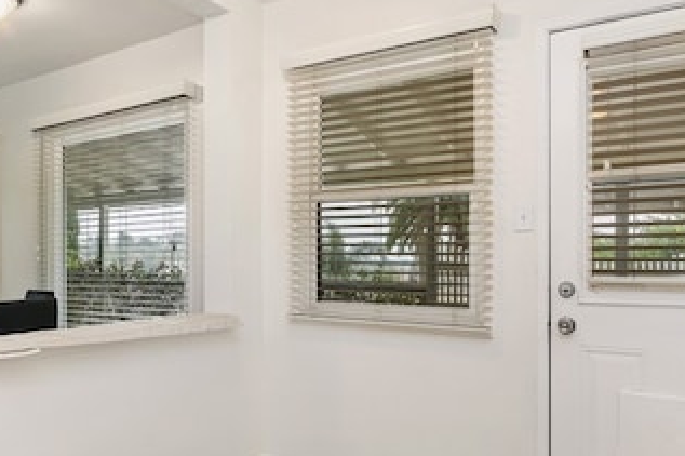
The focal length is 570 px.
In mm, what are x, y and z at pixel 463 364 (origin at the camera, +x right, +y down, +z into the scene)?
(529, 614, 2565)

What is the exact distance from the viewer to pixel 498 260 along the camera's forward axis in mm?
2527

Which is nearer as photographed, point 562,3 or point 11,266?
point 562,3

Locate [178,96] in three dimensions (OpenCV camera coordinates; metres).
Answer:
(-1.01, -0.79, 3.49)

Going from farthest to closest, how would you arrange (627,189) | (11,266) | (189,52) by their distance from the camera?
(11,266) > (189,52) > (627,189)

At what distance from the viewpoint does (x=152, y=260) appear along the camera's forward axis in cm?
366

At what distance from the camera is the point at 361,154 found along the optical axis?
112 inches

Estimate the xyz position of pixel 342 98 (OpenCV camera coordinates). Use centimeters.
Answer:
(-1, -63, 292)

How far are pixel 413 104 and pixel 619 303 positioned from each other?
122 centimetres

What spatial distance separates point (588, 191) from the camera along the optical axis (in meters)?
2.39

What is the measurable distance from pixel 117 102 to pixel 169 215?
0.84m

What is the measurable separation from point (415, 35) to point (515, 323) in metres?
1.34

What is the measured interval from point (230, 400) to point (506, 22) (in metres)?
2.17

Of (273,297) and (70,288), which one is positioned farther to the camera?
(70,288)

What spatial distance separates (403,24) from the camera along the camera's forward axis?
2804 mm

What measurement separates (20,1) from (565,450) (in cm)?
345

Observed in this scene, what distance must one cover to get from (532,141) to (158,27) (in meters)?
2.34

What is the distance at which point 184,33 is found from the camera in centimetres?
360

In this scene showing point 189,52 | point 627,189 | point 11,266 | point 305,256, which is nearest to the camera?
point 627,189

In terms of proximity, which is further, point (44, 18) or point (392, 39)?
point (44, 18)

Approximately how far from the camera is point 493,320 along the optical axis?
251cm

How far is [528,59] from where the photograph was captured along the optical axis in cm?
252

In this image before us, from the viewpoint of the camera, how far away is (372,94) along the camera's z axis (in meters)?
2.84
